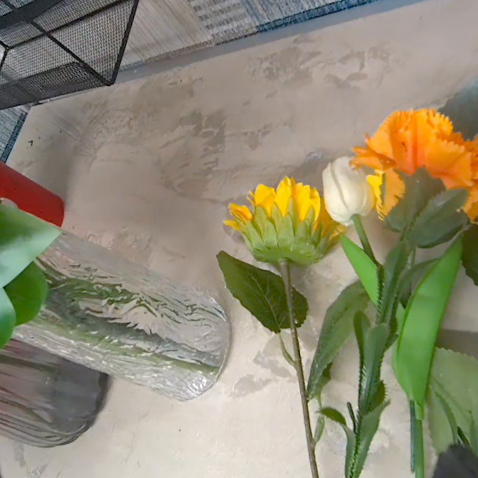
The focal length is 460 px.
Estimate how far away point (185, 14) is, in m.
0.570
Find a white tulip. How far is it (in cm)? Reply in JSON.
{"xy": [346, 190], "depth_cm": 31.6}
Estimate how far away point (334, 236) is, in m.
0.345
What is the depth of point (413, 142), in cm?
23.8
